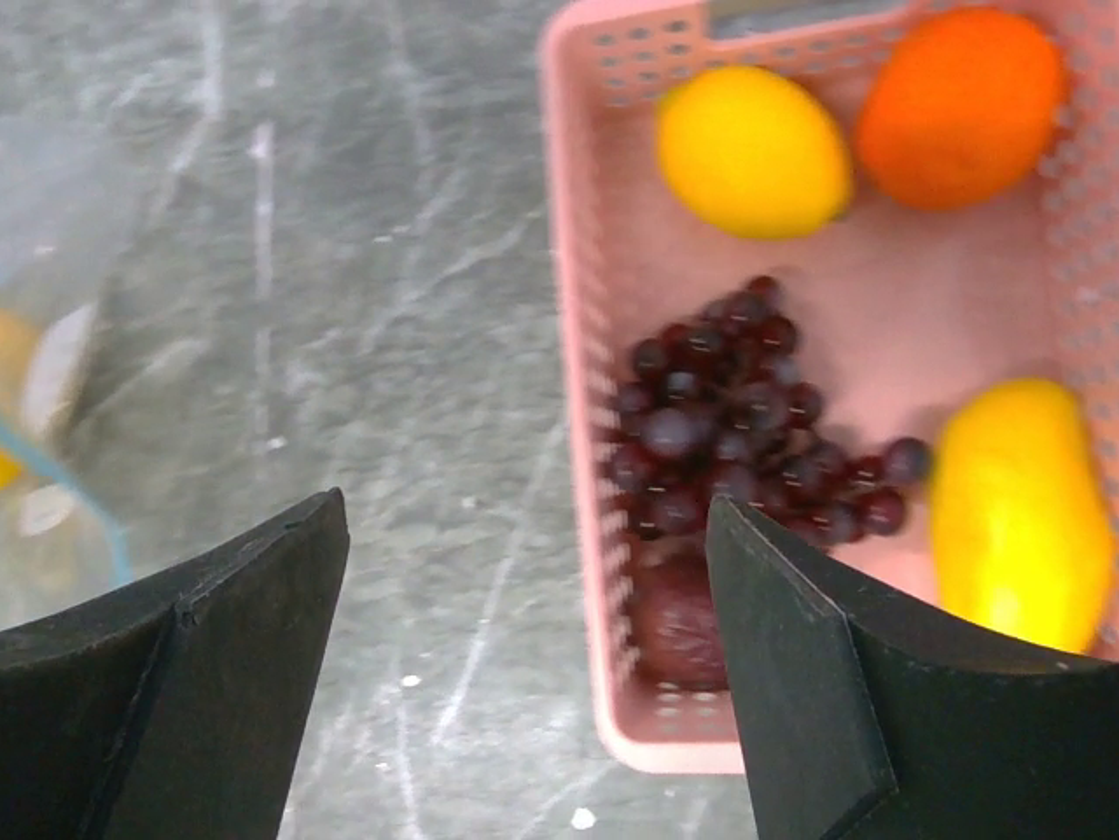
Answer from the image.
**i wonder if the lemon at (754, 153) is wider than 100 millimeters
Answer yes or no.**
No.

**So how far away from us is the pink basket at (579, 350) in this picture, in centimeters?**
29.1 centimeters.

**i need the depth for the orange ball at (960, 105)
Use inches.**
10.8 inches.

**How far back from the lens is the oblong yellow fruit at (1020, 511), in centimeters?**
28.2 centimeters.

